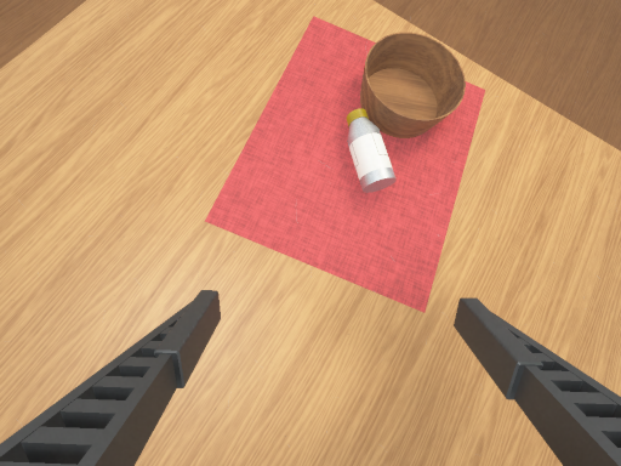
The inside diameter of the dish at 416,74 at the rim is 14 cm.
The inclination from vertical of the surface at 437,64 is 9 degrees.
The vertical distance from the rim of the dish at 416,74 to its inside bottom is 5 cm.
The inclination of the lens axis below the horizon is 75 degrees.
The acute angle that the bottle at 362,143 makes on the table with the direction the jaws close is 73 degrees.
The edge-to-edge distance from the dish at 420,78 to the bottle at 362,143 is 1 cm.
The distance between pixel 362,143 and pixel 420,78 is 20 cm.
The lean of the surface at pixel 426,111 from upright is 90 degrees.
